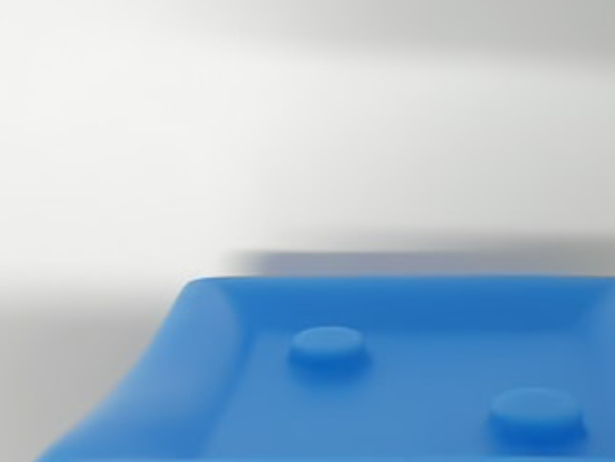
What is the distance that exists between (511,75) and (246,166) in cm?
3.3

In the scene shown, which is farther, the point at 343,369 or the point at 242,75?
the point at 242,75

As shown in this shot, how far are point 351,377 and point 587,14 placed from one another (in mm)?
54

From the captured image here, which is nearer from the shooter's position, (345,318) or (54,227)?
(345,318)

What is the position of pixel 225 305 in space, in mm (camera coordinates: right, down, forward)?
(-9, 8, 103)

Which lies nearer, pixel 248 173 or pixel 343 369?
pixel 343 369

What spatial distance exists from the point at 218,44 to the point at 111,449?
2.29 inches

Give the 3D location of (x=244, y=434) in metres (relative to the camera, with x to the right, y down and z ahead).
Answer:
(-0.005, 0.016, 0.076)

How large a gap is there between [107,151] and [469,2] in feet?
0.152

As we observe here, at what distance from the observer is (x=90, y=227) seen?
124 mm

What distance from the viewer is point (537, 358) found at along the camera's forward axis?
88 millimetres

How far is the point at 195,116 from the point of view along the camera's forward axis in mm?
119

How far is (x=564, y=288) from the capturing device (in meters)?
0.100

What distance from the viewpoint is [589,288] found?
0.330ft

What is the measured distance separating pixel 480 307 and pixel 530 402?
2.5 cm

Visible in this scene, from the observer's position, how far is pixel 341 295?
101mm

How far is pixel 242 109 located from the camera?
118mm

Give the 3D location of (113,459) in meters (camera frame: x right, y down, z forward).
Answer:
(-0.014, 0.017, 0.071)

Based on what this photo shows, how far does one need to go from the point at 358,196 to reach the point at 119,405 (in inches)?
1.90

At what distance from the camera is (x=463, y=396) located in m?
0.080

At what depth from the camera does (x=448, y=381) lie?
0.084 m
